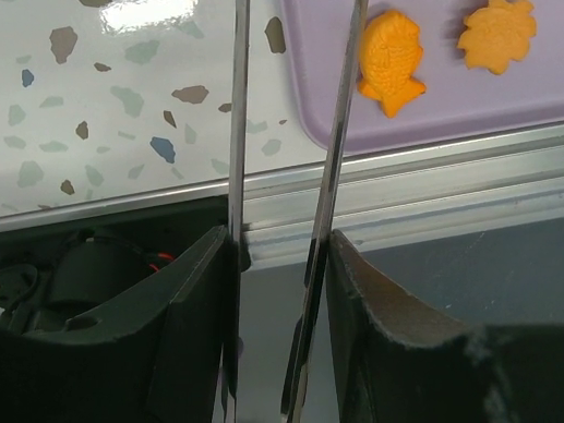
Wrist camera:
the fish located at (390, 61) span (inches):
2.5
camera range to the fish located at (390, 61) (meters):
0.231
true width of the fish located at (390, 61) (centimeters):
3.4
